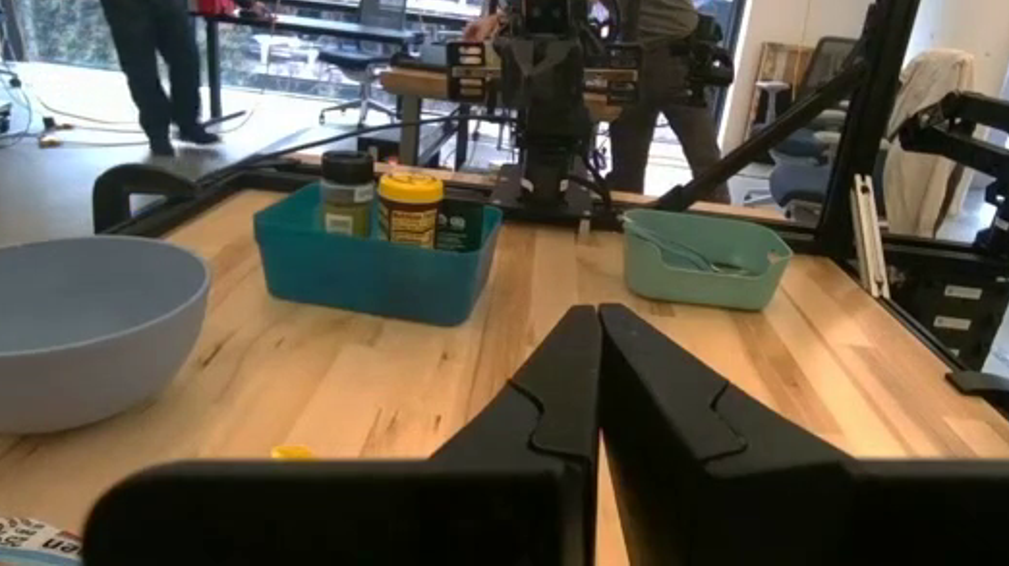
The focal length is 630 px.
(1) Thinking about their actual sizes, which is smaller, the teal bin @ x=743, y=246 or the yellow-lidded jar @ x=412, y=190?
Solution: yellow-lidded jar
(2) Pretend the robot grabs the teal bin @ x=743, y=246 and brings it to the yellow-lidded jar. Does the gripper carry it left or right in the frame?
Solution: left
